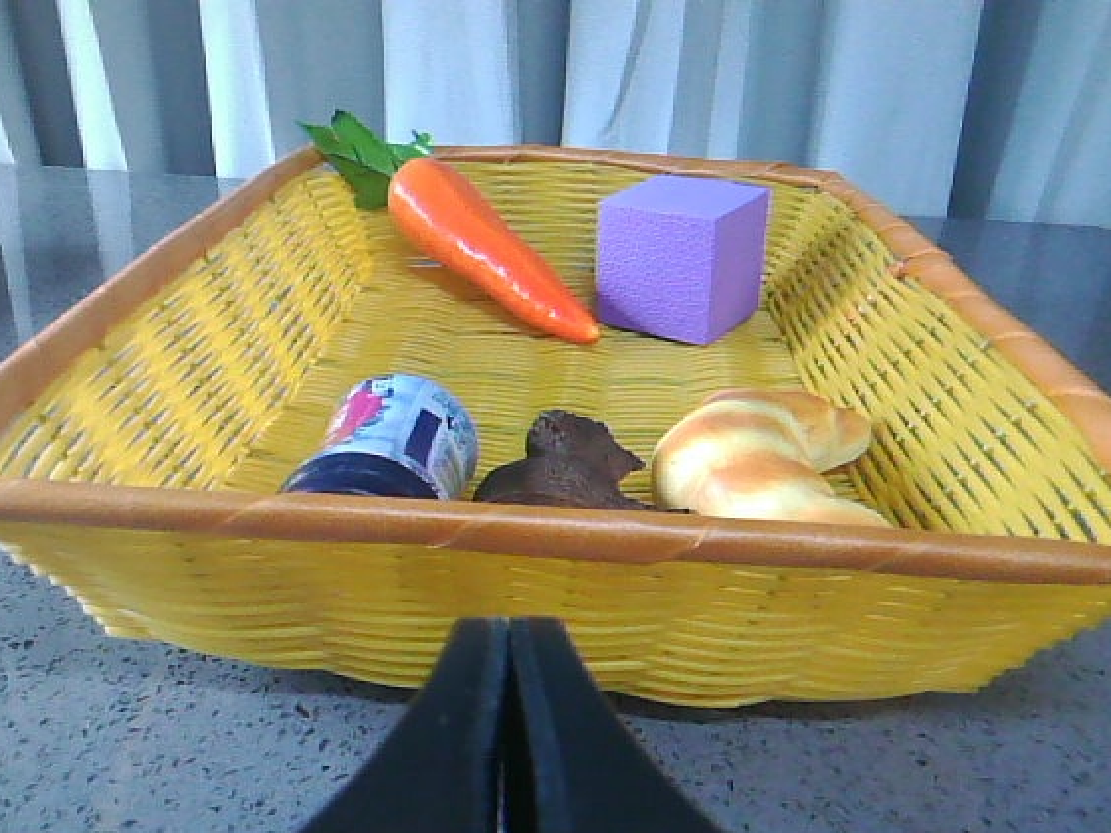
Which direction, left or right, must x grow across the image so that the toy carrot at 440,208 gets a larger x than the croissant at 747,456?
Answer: Left
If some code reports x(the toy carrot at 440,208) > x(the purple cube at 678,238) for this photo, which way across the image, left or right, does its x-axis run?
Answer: Left
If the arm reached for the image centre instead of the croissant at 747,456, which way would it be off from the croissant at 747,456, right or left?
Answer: Left
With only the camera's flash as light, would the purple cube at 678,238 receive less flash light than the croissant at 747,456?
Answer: Yes
